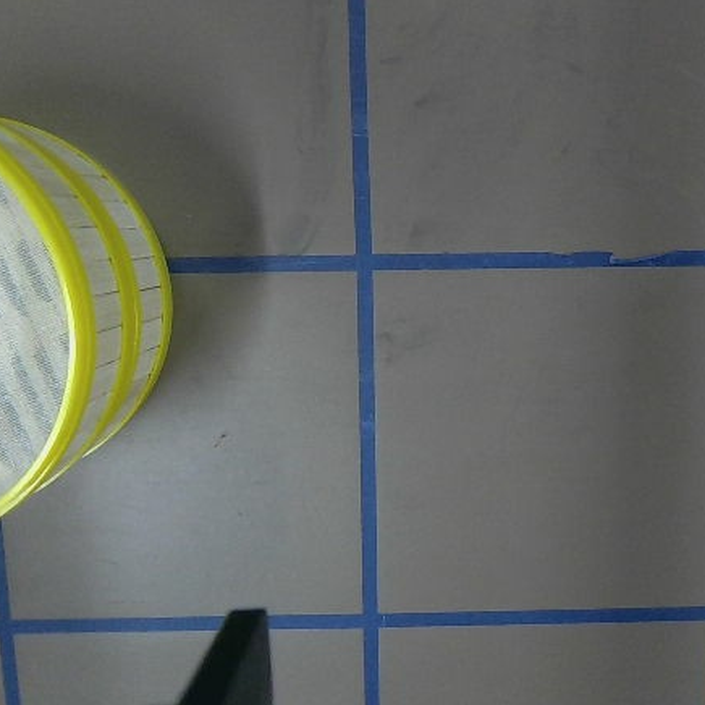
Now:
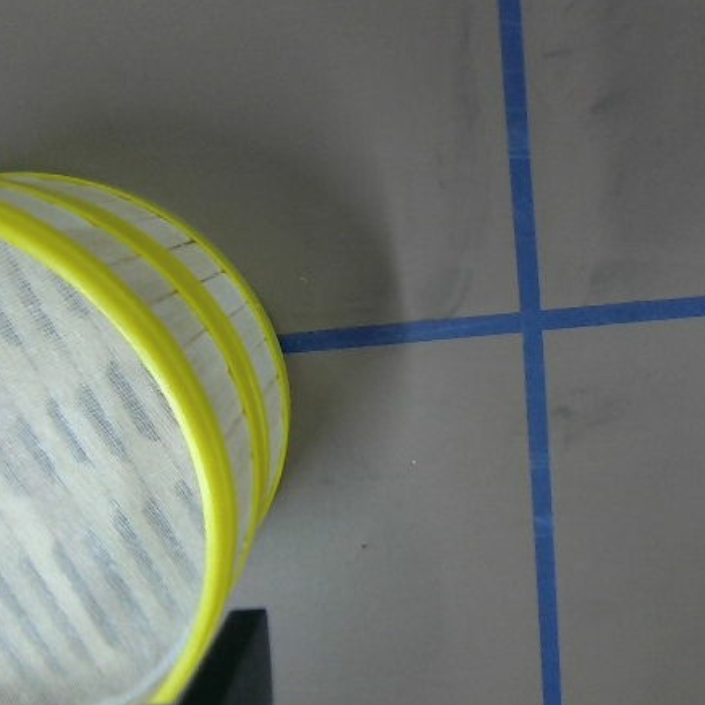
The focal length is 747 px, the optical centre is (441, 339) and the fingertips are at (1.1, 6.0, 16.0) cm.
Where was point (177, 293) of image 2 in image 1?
[76, 197]
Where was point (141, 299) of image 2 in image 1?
[44, 191]
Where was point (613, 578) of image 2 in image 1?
[421, 476]
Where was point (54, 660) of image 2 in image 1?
out of view
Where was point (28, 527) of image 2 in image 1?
out of view
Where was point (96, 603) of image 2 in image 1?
out of view
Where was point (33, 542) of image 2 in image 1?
out of view
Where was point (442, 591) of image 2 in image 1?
[284, 477]
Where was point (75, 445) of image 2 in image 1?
out of view
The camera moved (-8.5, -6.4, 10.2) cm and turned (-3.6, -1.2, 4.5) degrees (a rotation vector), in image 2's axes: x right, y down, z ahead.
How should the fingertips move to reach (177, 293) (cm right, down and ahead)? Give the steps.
In image 1: (76, 197)
Lens distortion: small
Corrected for the turn = (76, 197) rotated by (3.6, 1.2, -4.5) degrees = (79, 178)
Shift in y = 178 - 293 = -115 px
Pixels from centre = 178 - 339 = -161 px
Depth = (focal length * move down - pixels from centre * move ahead) / shift = (747 * (-6.4) - (-161) * 10.2) / (-115) = (-4780.8 - (-1642.2)) / (-115) = -3138.6 / (-115) = 27.3 cm
Right of the camera = (x - centre x) * depth / focal length = (177 - 441) * 27.3 / 747 = -9.6 cm
Down from the camera = (y - centre y) * depth / focal length = (293 - 339) * 27.3 / 747 = -1.7 cm
Offset = (right, down, depth) - fingertips = (-9.6, -1.7, 27.3) - (1.1, 6.0, 16.0) = (-10.7, -7.7, 11.3) cm
If I closed now, would that point be between the fingertips? no
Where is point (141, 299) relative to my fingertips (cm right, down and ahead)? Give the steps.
In image 1: (44, 191)
Lens distortion: small
Corrected for the turn = (44, 191) rotated by (3.6, 1.2, -4.5) degrees = (47, 175)
Shift in y = 175 - 299 = -124 px
Pixels from centre = 175 - 339 = -164 px
Depth = (focal length * move down - pixels from centre * move ahead) / shift = (747 * (-6.4) - (-164) * 10.2) / (-124) = (-4780.8 - (-1672.8)) / (-124) = -3108 / (-124) = 25.1 cm
Right of the camera = (x - centre x) * depth / focal length = (141 - 441) * 25.1 / 747 = -10.1 cm
Down from the camera = (y - centre y) * depth / focal length = (299 - 339) * 25.1 / 747 = -1.3 cm
Offset = (right, down, depth) - fingertips = (-10.1, -1.3, 25.1) - (1.1, 6.0, 16.0) = (-11.2, -7.3, 9.1) cm
If I closed now, would that point be between the fingertips? no
